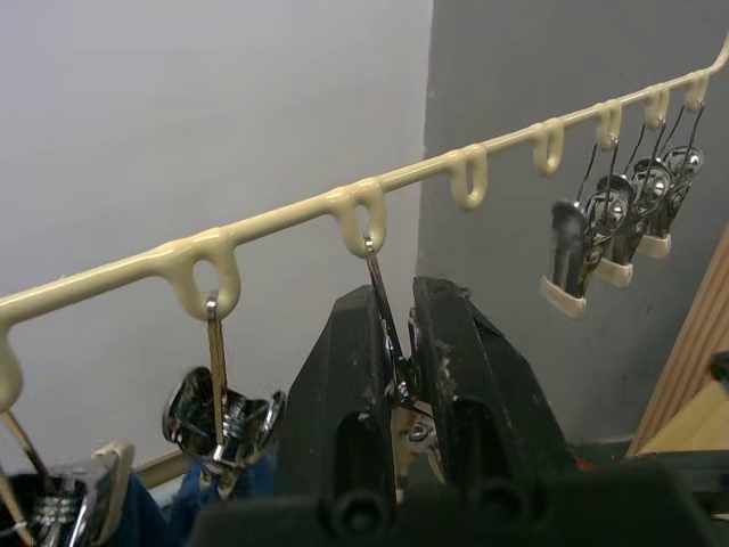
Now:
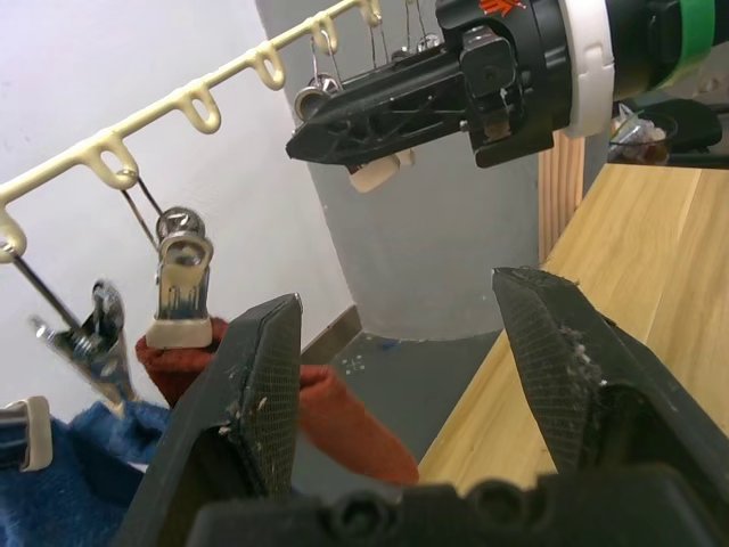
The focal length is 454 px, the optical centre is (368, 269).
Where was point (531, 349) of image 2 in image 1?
on the gripper
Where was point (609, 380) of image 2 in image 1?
on the gripper
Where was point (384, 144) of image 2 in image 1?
moved
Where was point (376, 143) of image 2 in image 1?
moved
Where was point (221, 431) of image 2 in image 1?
on the gripper
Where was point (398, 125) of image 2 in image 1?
moved
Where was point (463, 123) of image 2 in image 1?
moved
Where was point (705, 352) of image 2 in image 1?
out of view
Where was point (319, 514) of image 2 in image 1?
on the gripper
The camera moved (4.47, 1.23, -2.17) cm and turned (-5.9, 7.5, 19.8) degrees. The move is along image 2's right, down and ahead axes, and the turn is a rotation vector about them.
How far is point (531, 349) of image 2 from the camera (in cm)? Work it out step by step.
Match in image 1: it moves with the camera, so can't triangulate
Depth ~ 8.6 cm
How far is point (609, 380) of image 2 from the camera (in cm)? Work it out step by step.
Match in image 1: it moves with the camera, so can't triangulate
Depth ~ 6.3 cm
